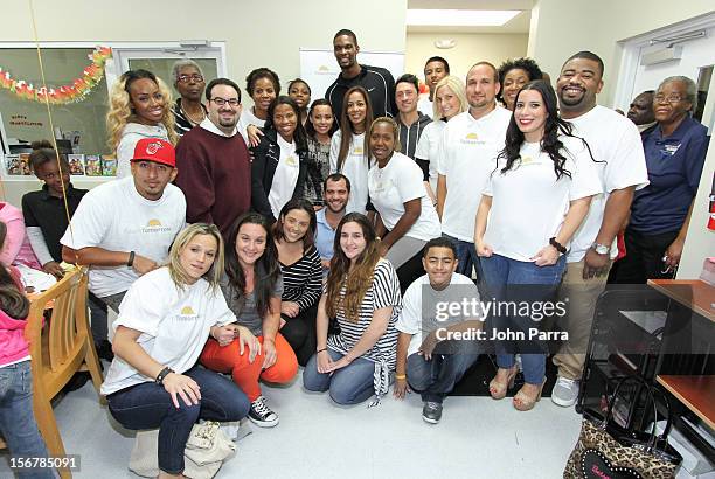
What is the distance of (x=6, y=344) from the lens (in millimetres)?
1477

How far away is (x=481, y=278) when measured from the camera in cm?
235

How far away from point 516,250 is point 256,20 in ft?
11.8

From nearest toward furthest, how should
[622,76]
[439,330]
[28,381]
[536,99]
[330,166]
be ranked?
[28,381] → [536,99] → [439,330] → [330,166] → [622,76]

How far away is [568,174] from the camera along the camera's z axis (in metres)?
1.83

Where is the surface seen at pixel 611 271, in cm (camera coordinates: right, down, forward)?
(160, 20, 270)

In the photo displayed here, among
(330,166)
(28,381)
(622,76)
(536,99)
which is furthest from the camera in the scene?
(622,76)

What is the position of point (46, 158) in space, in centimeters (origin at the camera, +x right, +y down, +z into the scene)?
(-173, -45, 238)

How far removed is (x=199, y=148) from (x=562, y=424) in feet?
7.61

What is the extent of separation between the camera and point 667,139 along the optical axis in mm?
2426

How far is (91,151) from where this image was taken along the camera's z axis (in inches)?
185

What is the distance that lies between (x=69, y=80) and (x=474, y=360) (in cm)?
475

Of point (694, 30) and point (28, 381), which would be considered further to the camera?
point (694, 30)

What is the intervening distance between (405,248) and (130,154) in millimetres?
1654

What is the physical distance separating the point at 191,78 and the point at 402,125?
4.63 ft

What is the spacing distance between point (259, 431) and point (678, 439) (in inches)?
73.0

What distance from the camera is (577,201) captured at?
1870 mm

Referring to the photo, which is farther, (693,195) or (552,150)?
(693,195)

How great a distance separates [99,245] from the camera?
2.03m

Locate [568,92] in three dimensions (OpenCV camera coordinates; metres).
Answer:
(1.03, -0.71, 2.09)

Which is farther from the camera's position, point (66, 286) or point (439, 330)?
point (439, 330)

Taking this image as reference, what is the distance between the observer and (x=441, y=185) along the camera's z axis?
2.61 m

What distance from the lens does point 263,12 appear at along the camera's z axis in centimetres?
422
